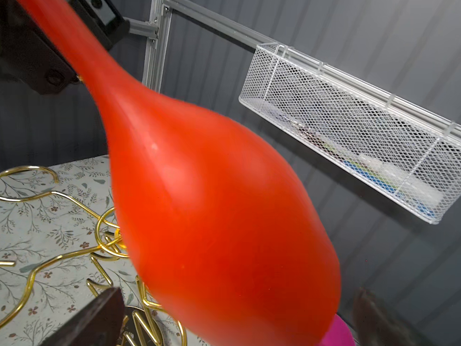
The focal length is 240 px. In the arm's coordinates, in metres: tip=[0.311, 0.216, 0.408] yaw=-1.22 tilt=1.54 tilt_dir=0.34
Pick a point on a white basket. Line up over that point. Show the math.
White basket: pixel (410, 159)
Going straight down, the gripper lands at: (236, 301)
Error right in the picture ≈ 0.276 m
Error up in the picture ≈ 0.261 m
Picture right, in the arm's axes = (cos(yaw), sin(yaw)) = (cos(-1.22), sin(-1.22)) = (0.344, -0.939)
Picture up, in the arm's axes = (-sin(yaw), cos(yaw)) = (0.939, 0.344)
Move = error right × picture right + error up × picture up = 0.276 × (0.344, -0.939) + 0.261 × (0.939, 0.344) = (0.340, -0.169) m
Target = tip + move = (0.311, 0.216) + (0.340, -0.169) = (0.651, 0.047) m
Distance to move = √(0.340² + (-0.169)²) = 0.380 m
Lined up already (within 0.02 m)? 0.380 ≥ 0.02, so no
